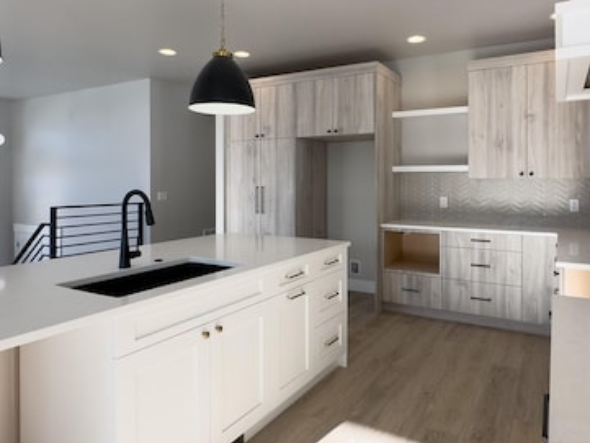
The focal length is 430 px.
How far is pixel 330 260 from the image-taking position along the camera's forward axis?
2.80m

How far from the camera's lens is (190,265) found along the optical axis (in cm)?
236

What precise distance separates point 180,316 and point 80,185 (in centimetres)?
584

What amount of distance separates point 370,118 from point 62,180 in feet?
17.2

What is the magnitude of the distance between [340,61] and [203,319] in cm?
375

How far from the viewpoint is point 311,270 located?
259 cm

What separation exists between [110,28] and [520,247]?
13.5 ft

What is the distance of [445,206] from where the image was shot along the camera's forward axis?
4452 mm

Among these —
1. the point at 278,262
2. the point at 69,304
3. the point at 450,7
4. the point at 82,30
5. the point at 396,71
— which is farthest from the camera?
the point at 396,71

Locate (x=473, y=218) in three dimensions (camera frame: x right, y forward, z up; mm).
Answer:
(1817, 4292, 37)

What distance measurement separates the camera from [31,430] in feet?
5.85

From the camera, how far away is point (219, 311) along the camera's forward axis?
191 centimetres

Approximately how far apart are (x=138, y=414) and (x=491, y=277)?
3.13 meters

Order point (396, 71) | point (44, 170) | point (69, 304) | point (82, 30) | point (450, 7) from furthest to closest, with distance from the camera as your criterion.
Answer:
1. point (44, 170)
2. point (396, 71)
3. point (82, 30)
4. point (450, 7)
5. point (69, 304)

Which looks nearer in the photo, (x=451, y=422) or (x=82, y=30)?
(x=451, y=422)

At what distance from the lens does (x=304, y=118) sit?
178 inches

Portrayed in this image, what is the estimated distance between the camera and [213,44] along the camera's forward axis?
14.3ft

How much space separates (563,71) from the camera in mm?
1379

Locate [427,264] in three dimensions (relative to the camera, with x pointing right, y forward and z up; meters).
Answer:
(1.37, 4.37, -0.43)

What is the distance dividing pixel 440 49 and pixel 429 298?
2517 millimetres

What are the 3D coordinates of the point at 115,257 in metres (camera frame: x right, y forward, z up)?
(-0.95, 2.34, -0.19)

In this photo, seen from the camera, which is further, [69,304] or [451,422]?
[451,422]

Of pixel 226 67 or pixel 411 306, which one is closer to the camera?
pixel 226 67
